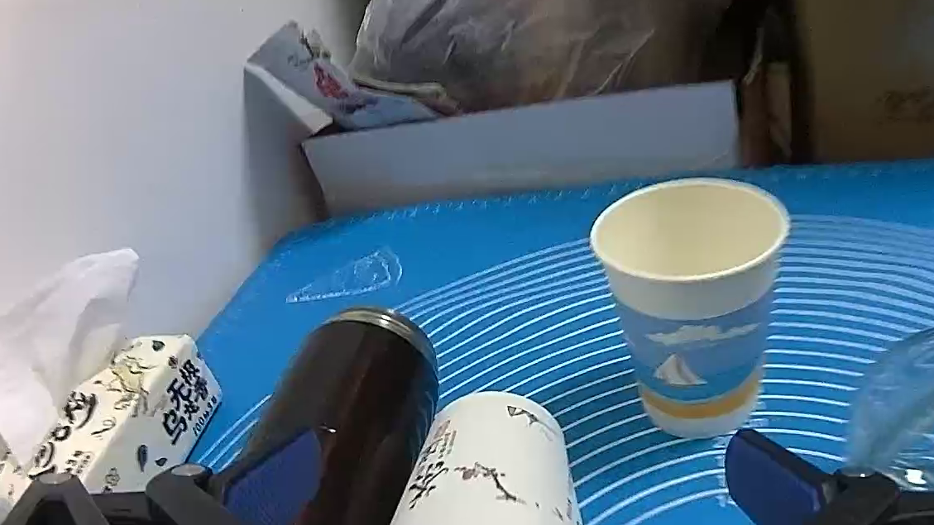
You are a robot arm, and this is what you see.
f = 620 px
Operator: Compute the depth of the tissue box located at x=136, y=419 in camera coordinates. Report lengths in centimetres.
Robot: ~25.1 cm
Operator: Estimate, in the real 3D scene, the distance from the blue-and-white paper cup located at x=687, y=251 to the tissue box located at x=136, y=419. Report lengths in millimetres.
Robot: ~266 mm
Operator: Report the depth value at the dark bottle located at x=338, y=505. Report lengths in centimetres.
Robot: ~18.2 cm
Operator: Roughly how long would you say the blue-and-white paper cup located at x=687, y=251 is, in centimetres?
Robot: ~10.1 cm
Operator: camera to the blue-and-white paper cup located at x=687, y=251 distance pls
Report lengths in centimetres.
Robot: ~23.6 cm
